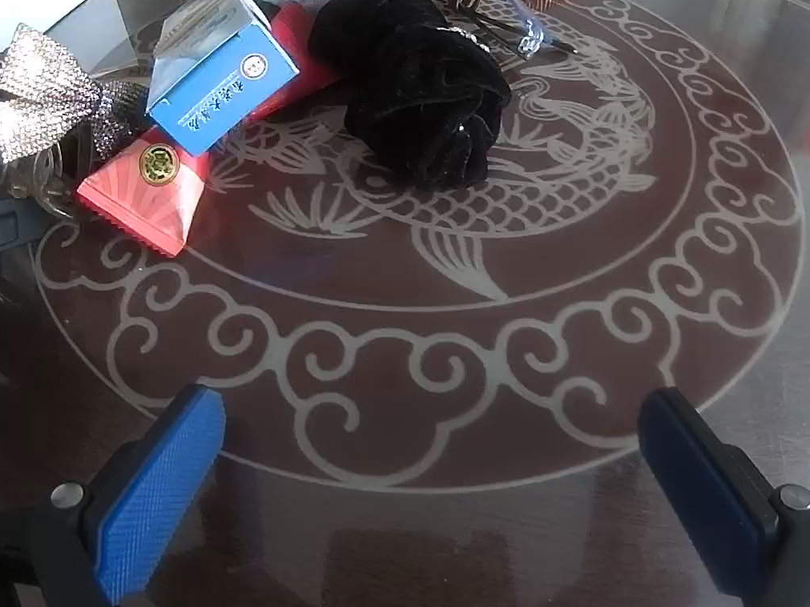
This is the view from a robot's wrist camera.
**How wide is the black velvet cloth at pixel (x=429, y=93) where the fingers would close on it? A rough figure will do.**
0.05 metres

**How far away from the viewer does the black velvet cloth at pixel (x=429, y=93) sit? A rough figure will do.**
0.14 metres

